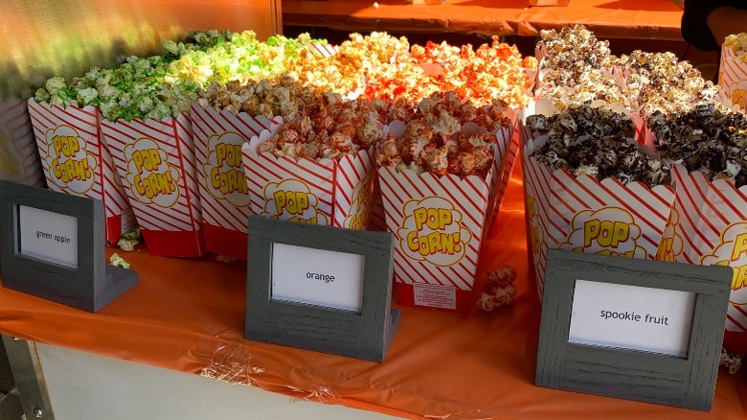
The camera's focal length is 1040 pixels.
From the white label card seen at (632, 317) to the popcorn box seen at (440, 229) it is 8 in.
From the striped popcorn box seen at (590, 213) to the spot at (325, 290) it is 9 in.
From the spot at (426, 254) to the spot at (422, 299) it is 2 in.
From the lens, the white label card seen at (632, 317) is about 33 in away.
